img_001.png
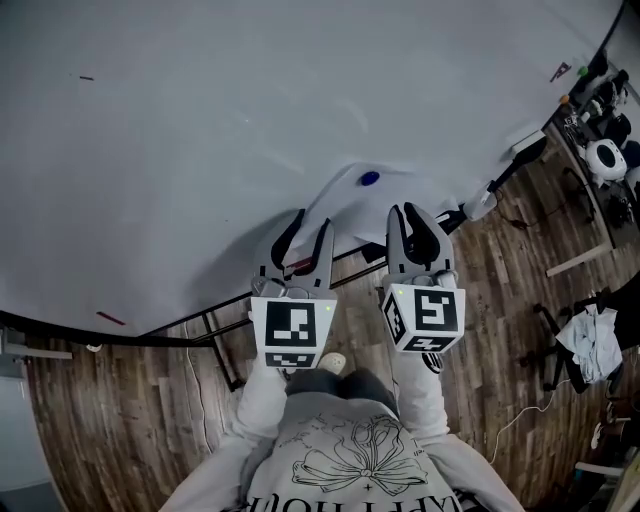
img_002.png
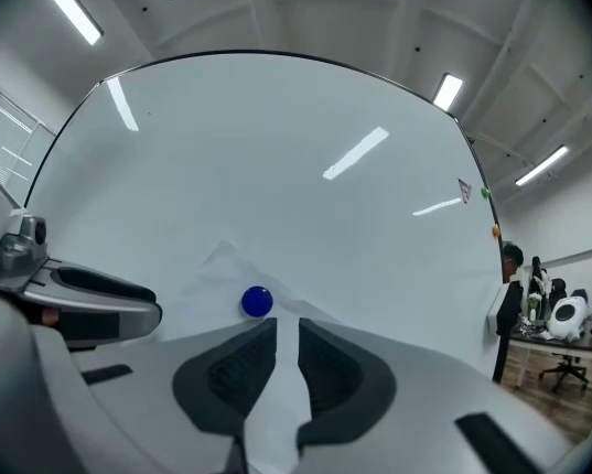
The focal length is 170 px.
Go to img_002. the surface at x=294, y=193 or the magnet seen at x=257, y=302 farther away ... the surface at x=294, y=193
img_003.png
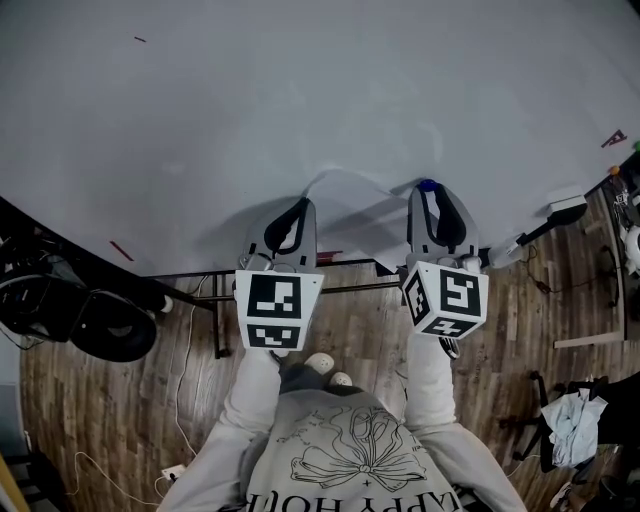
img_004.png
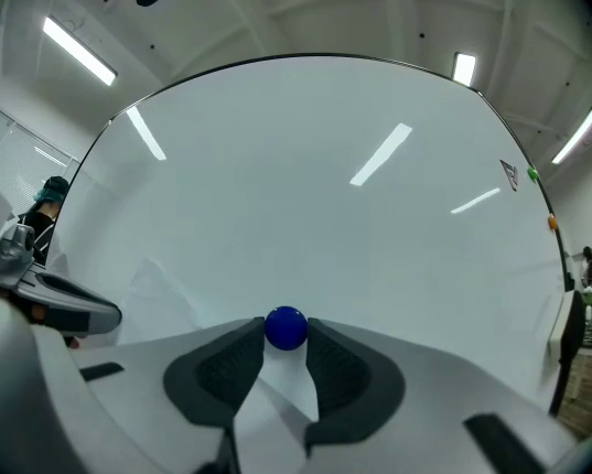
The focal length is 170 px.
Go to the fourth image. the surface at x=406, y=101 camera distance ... 22.4 cm
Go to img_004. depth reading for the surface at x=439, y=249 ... 17.4 cm
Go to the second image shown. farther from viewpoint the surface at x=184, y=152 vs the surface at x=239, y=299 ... the surface at x=184, y=152
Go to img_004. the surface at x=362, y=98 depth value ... 22.3 cm
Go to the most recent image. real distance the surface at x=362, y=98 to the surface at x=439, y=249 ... 26.0 cm
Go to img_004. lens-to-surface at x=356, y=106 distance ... 21.8 cm
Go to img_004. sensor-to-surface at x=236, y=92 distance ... 23.7 cm
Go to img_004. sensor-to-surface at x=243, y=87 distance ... 23.8 cm
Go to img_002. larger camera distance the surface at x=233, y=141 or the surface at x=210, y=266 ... the surface at x=233, y=141
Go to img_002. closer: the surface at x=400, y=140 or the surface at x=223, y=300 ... the surface at x=223, y=300
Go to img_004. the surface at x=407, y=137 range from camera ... 20.5 cm
